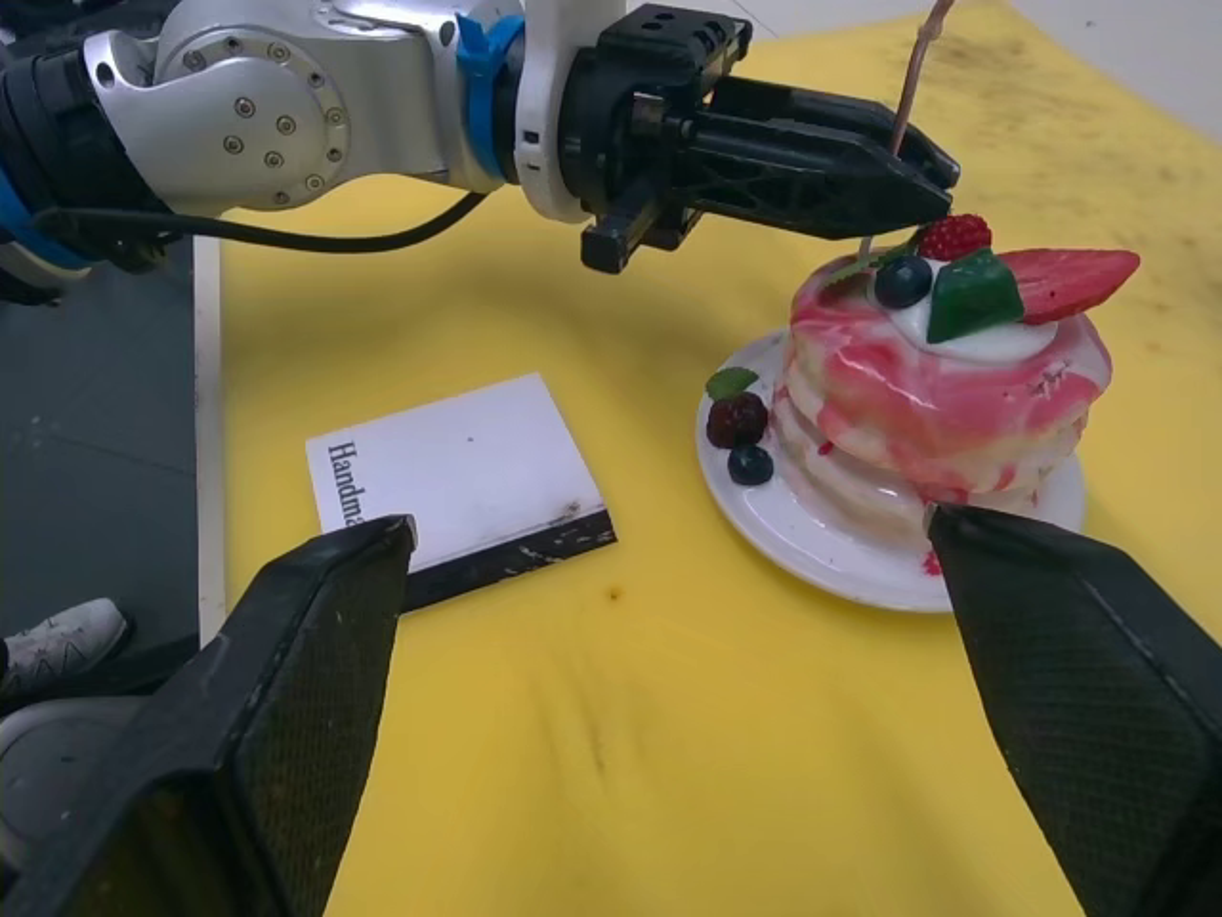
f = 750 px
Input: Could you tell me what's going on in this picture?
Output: A robot arm with a black gripper reaches over a fruit-topped pink and white cake on a white plate, with a white and black box lying nearby on a yellow table.
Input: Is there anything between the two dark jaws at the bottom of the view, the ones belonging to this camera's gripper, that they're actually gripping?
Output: No, they're open and empty
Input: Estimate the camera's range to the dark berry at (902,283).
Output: 19.3 centimetres.
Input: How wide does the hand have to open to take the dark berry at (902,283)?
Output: 1.5 centimetres.
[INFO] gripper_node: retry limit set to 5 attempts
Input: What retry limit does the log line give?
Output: The retry limit is set to 5 attempts.
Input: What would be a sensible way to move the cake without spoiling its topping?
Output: Lift it by the plate, keeping it level
